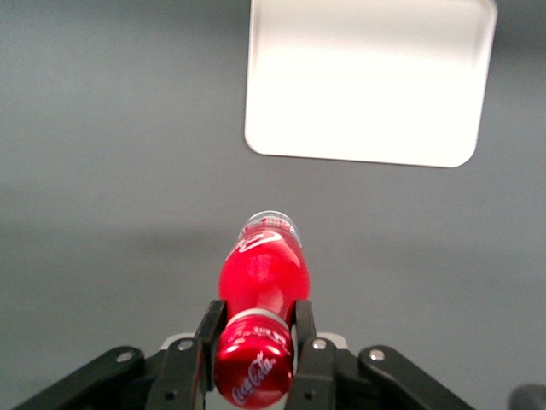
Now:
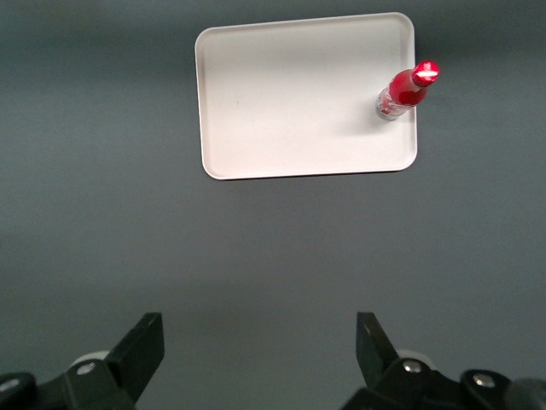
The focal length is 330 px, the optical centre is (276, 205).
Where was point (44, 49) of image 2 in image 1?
out of view
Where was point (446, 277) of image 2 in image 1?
[474, 279]
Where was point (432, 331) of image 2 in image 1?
[450, 329]
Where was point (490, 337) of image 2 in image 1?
[503, 339]
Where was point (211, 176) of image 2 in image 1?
[251, 148]
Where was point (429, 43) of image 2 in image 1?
[507, 36]
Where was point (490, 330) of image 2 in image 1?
[504, 332]
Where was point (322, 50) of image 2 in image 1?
[393, 25]
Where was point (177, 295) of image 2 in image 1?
[198, 272]
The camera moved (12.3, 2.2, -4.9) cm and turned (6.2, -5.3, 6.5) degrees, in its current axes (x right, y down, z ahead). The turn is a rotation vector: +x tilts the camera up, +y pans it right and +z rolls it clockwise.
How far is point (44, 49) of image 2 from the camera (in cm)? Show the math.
In image 1: out of view, so can't triangulate
Estimated depth ~ 60.9 cm
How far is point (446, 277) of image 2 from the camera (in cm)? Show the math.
In image 1: (474, 279)
Lens distortion: small
Without the rotation = (474, 279) rotated by (-6.2, 5.3, -6.5) degrees = (535, 297)
Shift in x = 535 - 446 = 89 px
Pixels from centre = 535 - 276 = 259 px
Depth = (focal length * move right - pixels from centre * move ahead) / shift = (330 * 12.3 - 259 * (-4.9)) / 89 = (4059 - (-1269.1)) / 89 = 5328.1 / 89 = 59.9 cm
